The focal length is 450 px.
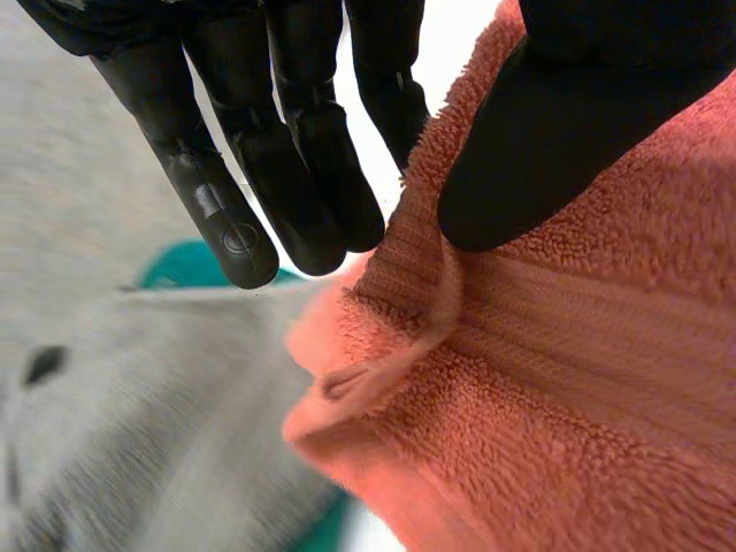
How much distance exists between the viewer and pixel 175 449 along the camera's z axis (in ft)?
0.585

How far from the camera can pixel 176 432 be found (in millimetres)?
181

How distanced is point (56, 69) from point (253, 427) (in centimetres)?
51.4

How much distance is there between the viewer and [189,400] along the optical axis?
0.619ft

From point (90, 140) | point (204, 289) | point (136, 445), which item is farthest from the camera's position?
point (90, 140)

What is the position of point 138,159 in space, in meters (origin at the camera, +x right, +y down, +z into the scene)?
(-0.281, -0.147, 0.547)

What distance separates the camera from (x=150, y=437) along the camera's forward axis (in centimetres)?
18.0

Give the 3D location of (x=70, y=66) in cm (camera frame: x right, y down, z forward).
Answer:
(-33.1, -23.7, 49.6)

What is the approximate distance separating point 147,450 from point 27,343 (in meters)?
0.484

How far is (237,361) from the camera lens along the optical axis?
0.211m

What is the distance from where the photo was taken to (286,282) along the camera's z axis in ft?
0.945

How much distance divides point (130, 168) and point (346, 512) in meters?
0.508

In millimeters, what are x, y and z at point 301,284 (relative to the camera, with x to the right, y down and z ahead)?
(-41, 3, 276)

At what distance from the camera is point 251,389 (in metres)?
0.200

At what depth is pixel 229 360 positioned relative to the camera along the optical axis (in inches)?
8.28

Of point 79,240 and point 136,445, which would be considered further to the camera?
point 79,240

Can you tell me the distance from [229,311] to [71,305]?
41.6 centimetres

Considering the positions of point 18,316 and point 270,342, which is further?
point 18,316

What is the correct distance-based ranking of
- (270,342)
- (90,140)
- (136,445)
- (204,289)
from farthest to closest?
(90,140) → (204,289) → (270,342) → (136,445)

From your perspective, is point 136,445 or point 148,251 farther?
point 148,251

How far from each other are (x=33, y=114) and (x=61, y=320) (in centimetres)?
23.9

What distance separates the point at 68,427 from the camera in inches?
7.83

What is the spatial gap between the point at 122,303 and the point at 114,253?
13.02 inches
